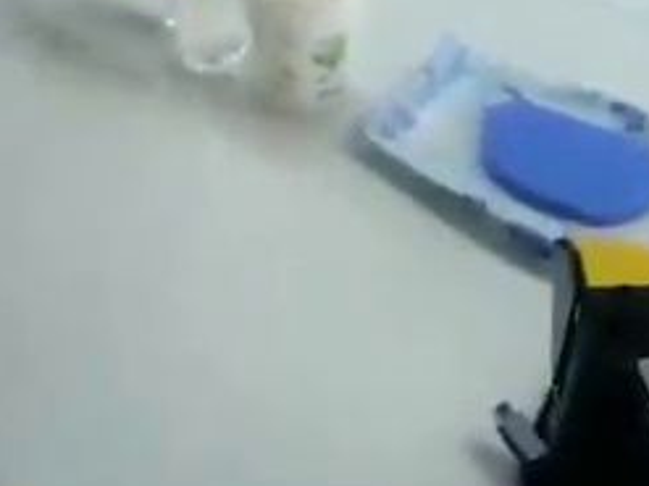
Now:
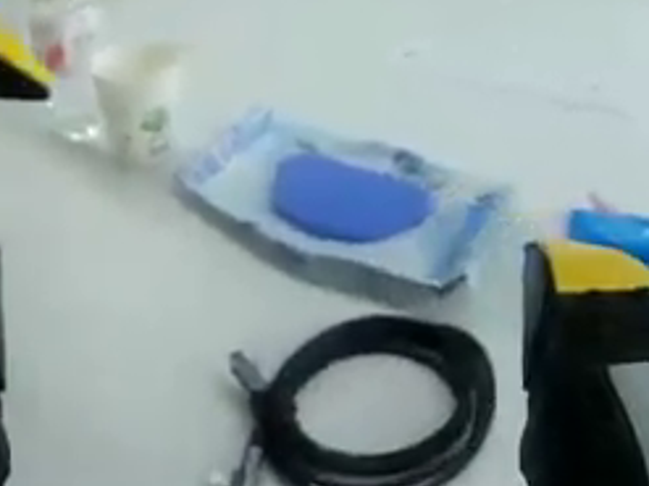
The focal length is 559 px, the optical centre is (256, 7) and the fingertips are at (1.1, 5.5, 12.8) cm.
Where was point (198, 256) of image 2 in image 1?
[391, 234]
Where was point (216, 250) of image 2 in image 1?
[413, 228]
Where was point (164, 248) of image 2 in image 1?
[344, 220]
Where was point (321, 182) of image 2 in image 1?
[543, 142]
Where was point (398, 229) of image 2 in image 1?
[643, 209]
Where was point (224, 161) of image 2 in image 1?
[418, 110]
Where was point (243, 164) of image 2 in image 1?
[441, 114]
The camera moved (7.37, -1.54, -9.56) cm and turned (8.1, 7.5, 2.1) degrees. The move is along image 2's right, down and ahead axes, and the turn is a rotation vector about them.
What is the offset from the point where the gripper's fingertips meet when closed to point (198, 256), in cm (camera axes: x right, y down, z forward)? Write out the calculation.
Match in image 1: (391, 234)
Lens distortion: too large to triangulate
Depth ≈ 30.9 cm
Right of the camera ≈ -3.5 cm
Down from the camera ≈ 14.8 cm
From the fingertips = (right, down, depth) - fingertips = (-3.5, 14.8, 30.9) - (1.1, 5.5, 12.8) = (-4.6, 9.3, 18.1) cm
If I closed now, would that point be between the fingertips? no
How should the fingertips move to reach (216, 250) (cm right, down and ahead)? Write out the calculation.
Match in image 1: (413, 228)
Lens distortion: too large to triangulate
Depth ≈ 31.3 cm
Right of the camera ≈ -2.4 cm
Down from the camera ≈ 14.6 cm
From the fingertips = (right, down, depth) - fingertips = (-2.4, 14.6, 31.3) - (1.1, 5.5, 12.8) = (-3.5, 9.1, 18.5) cm
If I closed now, would that point be between the fingertips? no
